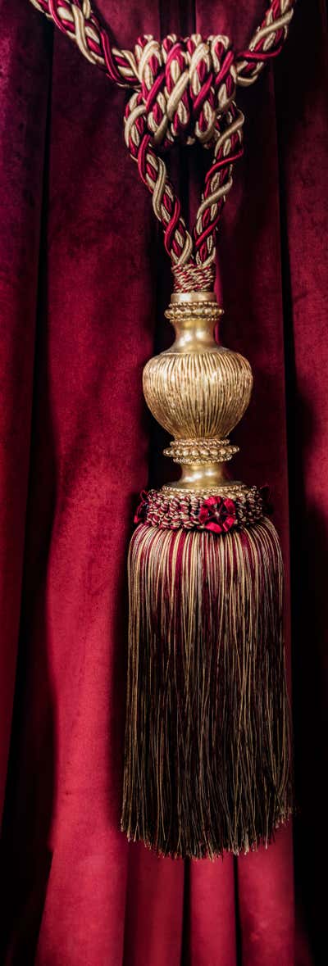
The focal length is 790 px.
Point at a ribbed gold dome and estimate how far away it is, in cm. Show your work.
Position in the image: (198, 386)
Endpoints: (192, 302), (203, 463)
Apparent size = √((203 − 192)² + (463 − 302)²) = 161 px
Real size ≈ 8.2 cm
Depth = focal length × real size / apparent size = 790 × 8.2 / 161 = 40.2 cm
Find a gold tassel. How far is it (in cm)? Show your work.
Position in the image: (203, 621)
Endpoints: (199, 297), (211, 857)
Apparent size = √((211 − 199)² + (857 − 297)²) = 560 px
Real size ≈ 29.2 cm
Depth = focal length × real size / apparent size = 790 × 29.2 / 560 = 41.2 cm
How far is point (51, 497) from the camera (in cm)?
48.0
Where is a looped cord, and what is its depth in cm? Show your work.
Position in the image: (184, 86)
Endpoints: (180, 140), (192, 34)
Apparent size = √((192 − 180)² + (140 − 34)²) = 107 px
Real size ≈ 5.1 cm
Depth = focal length × real size / apparent size = 790 × 5.1 / 107 = 37.7 cm
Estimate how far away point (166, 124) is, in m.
0.381
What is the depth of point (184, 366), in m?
0.392
